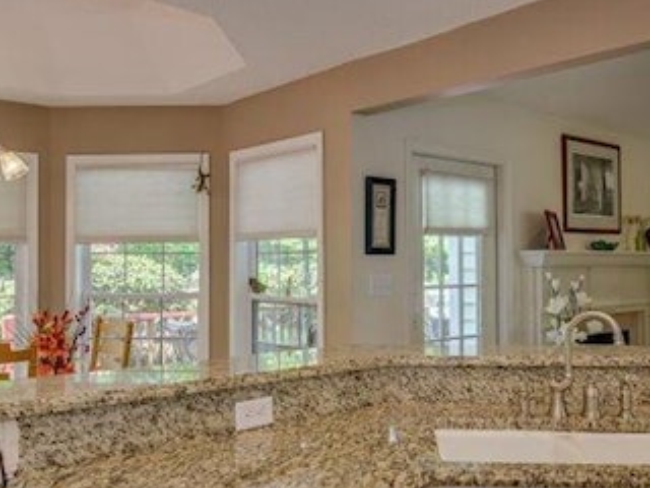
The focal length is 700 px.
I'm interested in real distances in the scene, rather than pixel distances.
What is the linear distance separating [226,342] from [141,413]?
2.86m

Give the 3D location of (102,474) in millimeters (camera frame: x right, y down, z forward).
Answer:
(-500, 522, 1588)

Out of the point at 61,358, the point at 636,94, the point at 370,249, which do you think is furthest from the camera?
the point at 636,94

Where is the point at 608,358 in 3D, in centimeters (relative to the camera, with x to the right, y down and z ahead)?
(94, 38, 226)

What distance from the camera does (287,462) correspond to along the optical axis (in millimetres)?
1679

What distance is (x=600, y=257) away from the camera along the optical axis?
197 inches

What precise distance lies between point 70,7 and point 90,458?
3040 millimetres

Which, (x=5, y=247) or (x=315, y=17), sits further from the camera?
(x=5, y=247)

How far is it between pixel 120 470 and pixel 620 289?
462cm

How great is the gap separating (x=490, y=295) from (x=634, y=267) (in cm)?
162

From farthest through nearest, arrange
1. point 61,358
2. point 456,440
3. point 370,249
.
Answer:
point 370,249 → point 61,358 → point 456,440

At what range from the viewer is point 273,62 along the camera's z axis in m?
3.73

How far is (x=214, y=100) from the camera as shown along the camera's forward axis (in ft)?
15.1

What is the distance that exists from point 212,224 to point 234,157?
1.58 feet

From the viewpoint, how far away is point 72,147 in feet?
15.6

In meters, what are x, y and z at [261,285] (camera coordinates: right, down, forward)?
(-0.41, 0.27, 4.50)

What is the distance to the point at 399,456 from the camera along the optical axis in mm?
1722

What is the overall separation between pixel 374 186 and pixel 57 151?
2256mm

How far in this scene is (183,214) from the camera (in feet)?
15.6

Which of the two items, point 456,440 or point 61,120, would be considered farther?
point 61,120

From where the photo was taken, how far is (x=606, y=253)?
508cm

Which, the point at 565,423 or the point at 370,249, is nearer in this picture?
the point at 565,423

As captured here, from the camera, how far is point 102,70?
4327mm
